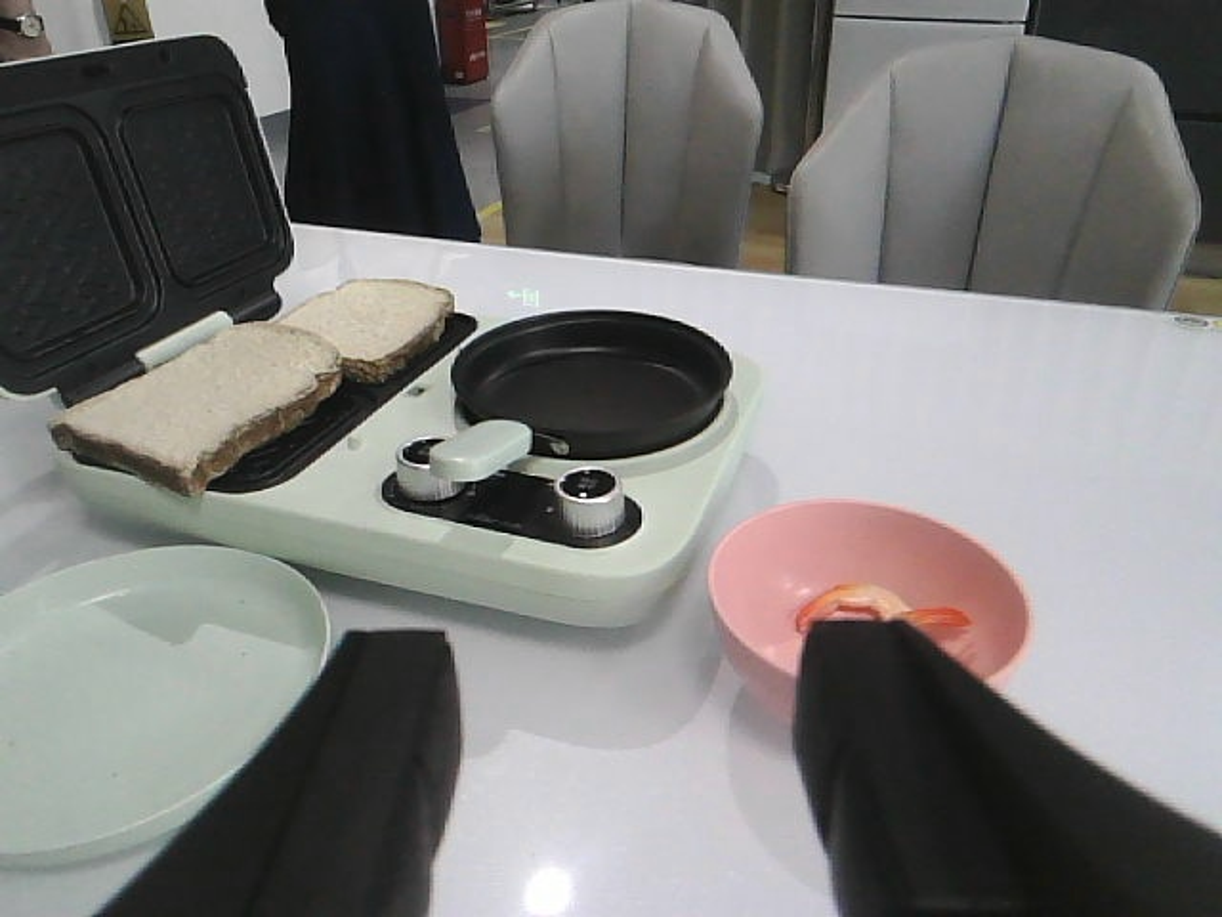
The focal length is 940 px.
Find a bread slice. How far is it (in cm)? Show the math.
Pixel: (176, 425)
Edge pixels: (106, 463), (335, 349)
Size in pixels = √((335 − 106)² + (463 − 349)²) = 256 px
Real size ≈ 13.4 cm
Distance from the camera = focal length × real size ÷ size in pixels = 940 × 13.4 ÷ 256 = 49.2 cm
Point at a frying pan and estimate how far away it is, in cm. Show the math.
Pixel: (608, 383)
Edge pixels: (453, 383), (728, 383)
Size in pixels = 728 − 453 = 275 px
Real size ≈ 15.6 cm
Distance from the camera = focal length × real size ÷ size in pixels = 940 × 15.6 ÷ 275 = 53.3 cm
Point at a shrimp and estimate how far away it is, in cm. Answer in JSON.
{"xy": [850, 600], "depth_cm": 45.1}
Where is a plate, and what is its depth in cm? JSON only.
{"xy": [155, 663], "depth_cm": 44.0}
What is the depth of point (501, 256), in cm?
96.0
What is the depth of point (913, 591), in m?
0.444
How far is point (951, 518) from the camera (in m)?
0.551
